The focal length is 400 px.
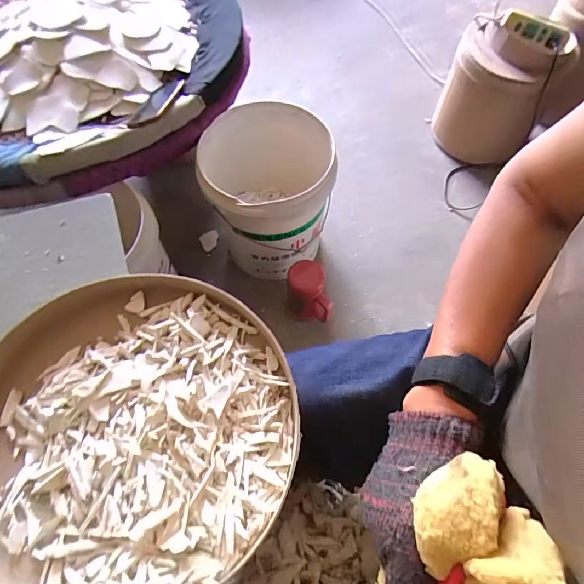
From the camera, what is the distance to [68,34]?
0.794 meters

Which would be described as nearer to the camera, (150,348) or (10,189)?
(150,348)

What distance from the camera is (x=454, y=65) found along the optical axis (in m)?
0.977

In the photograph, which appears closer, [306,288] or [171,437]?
[171,437]

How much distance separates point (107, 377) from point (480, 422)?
0.337 meters

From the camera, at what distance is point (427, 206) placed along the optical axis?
1.096 meters

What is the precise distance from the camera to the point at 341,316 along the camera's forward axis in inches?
38.97

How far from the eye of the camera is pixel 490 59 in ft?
2.975

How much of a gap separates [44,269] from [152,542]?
0.327 metres

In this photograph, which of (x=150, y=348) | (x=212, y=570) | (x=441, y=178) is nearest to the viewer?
(x=212, y=570)

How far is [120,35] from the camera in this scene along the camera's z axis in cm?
84.7

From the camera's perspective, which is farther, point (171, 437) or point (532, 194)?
point (171, 437)

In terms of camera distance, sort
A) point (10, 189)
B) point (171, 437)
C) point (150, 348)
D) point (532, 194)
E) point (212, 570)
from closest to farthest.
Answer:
point (532, 194) < point (212, 570) < point (171, 437) < point (150, 348) < point (10, 189)

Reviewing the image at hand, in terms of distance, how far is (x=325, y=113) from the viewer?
1.372m

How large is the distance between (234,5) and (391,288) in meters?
0.794

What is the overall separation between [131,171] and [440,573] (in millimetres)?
791

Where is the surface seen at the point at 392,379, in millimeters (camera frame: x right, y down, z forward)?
(100, 87, 396)

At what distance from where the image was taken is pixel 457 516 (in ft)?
0.718

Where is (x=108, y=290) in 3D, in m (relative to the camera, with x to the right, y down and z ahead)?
(-0.198, -0.002, 0.430)

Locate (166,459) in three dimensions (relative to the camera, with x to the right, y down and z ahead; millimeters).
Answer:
(-116, 155, 366)

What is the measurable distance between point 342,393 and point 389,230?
0.760 metres

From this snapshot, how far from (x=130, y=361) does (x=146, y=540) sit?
163 mm

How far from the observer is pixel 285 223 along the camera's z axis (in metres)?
0.808
